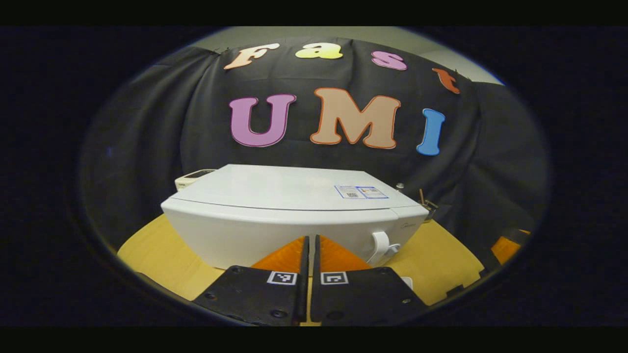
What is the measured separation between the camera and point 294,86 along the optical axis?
0.518 meters

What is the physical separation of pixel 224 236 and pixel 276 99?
58.1 cm

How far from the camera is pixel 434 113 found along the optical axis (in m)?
0.475

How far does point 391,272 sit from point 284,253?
0.252ft

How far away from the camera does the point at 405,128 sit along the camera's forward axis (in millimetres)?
548

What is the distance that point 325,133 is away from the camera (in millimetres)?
572

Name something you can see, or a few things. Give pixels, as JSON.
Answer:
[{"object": "microwave", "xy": [294, 216]}]

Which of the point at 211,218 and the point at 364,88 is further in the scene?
the point at 364,88

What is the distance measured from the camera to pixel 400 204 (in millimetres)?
215

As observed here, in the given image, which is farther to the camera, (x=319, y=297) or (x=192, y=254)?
(x=192, y=254)

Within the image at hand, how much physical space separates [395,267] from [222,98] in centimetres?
96.7

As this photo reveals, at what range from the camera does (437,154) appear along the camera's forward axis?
545 millimetres

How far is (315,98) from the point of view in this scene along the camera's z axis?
0.530m

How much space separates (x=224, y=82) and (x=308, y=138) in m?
0.531

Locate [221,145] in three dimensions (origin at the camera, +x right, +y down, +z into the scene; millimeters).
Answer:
(-426, -173, 621)

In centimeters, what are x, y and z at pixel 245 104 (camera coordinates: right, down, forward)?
(-29.2, -35.9, 55.3)

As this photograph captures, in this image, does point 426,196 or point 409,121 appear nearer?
point 409,121

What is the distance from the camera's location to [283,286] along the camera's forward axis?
0.200 ft
